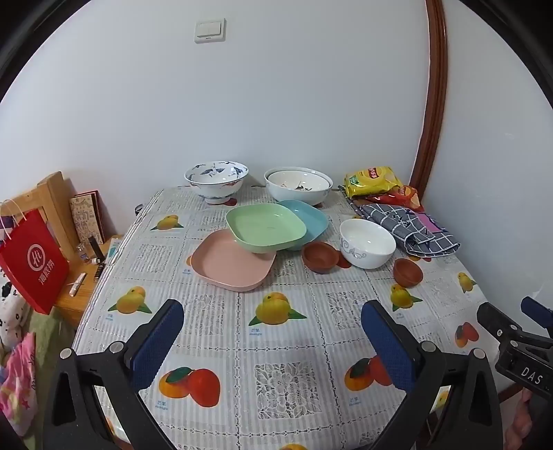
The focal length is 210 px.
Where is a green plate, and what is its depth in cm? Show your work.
Pixel: (266, 227)
Endpoints: (232, 232), (303, 222)
Span in the image = sqrt((303 - 232)**2 + (232 - 222)**2) = 72 px
Physical span ~ 14.2 cm
Depth = focal length * physical span / span in the image = 210 * 14.2 / 72 = 41.4 cm
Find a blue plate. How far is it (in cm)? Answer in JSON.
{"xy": [309, 216], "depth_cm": 50.0}
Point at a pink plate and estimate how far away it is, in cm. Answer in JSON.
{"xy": [231, 264], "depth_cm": 38.3}
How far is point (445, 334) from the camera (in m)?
0.268
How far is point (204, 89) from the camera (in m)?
0.494
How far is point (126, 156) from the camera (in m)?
0.566
